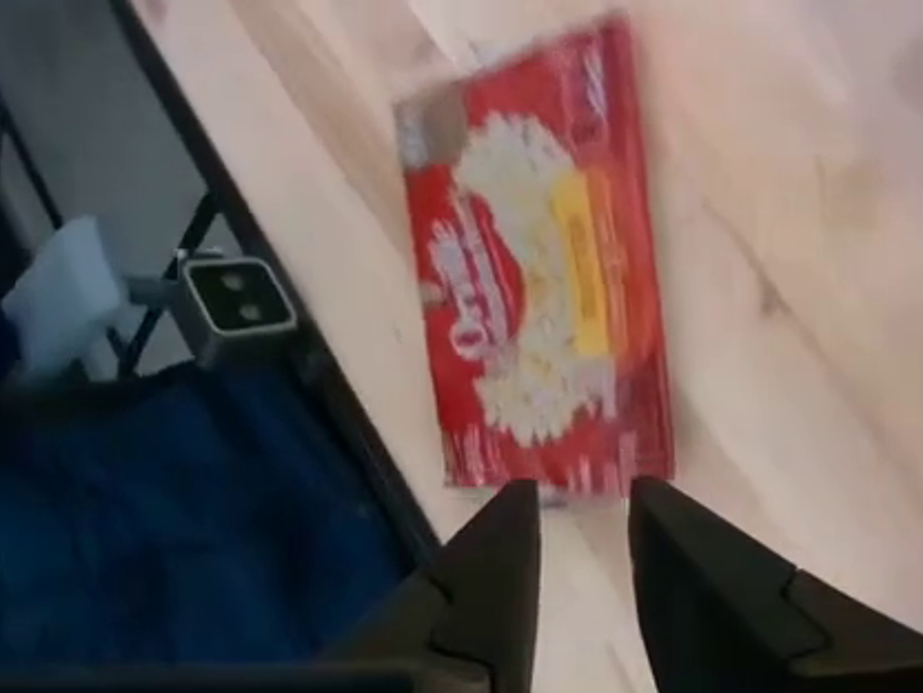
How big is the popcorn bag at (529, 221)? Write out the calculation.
Physical size ≈ 15.2 cm
Edge pixels: (511, 59), (559, 489)
Apparent size = √((559 - 511)² + (489 - 59)²) = 433 px
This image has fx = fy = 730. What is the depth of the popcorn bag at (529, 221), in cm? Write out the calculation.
Distance = focal length · physical size / apparent size = 730 · 15.2 / 433 = 25.6 cm
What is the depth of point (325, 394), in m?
0.363
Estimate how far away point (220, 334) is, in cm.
32.1
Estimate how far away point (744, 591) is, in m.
0.070
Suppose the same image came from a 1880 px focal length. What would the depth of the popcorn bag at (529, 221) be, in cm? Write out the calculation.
Distance = focal length · physical size / apparent size = 1880 · 15.2 / 433 = 66.0 cm
